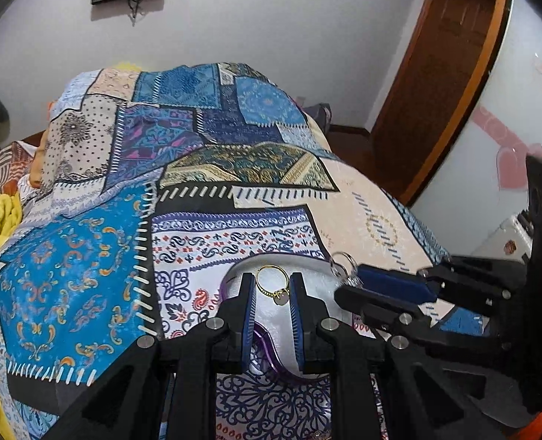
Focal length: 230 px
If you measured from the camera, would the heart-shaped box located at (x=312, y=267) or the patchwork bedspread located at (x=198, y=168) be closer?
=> the heart-shaped box
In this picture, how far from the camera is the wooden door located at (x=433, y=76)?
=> 1.184m
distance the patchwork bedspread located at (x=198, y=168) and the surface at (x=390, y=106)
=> 2.063m
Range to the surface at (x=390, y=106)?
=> 1.663m
